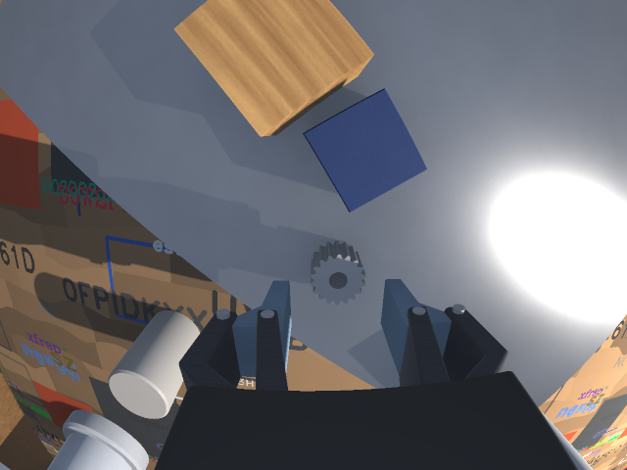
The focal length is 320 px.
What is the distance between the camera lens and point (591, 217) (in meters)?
0.15

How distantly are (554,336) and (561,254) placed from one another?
0.216 feet

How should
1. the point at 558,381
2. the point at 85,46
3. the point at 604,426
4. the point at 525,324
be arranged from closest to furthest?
the point at 85,46 < the point at 525,324 < the point at 558,381 < the point at 604,426

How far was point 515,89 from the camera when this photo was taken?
126 millimetres

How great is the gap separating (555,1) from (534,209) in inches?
4.85

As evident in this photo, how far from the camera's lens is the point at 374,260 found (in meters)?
0.15

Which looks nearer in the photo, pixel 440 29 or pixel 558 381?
pixel 440 29

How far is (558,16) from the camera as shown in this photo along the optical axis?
10.9cm

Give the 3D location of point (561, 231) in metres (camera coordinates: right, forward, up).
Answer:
(0.147, 0.149, 0.002)

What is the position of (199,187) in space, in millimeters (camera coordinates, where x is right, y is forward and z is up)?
(-54, 144, 23)

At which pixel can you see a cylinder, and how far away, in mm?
[154, 365], 124 mm

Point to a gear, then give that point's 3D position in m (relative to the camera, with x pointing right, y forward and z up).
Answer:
[338,280], at (0.012, 0.147, -0.021)

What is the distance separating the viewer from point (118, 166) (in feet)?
0.46

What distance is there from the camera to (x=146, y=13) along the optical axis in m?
0.12

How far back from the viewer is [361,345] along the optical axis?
0.17 m

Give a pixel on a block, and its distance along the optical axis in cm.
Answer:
[365,150], 10.7 cm

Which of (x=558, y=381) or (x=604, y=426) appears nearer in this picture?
(x=558, y=381)

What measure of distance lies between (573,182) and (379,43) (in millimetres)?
133

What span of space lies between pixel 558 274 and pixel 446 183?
104 mm

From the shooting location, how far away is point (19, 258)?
159mm
